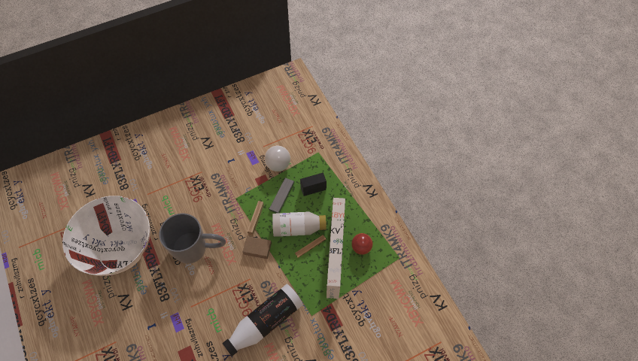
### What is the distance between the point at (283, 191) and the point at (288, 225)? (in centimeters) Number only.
10

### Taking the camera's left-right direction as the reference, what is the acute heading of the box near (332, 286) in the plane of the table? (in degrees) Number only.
86

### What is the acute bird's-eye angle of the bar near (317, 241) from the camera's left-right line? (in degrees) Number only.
35

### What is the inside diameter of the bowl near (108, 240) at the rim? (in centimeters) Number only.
16

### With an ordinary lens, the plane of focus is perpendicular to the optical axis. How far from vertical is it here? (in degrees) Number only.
62

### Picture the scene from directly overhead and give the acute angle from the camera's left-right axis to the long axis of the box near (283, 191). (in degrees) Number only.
67

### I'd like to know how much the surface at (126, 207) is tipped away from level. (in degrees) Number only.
69

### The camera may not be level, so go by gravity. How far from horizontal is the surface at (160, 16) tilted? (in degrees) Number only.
90

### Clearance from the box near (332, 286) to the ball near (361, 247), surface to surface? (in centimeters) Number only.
2

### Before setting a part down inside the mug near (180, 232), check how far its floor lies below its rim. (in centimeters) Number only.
8

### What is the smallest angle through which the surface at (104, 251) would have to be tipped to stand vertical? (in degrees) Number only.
89

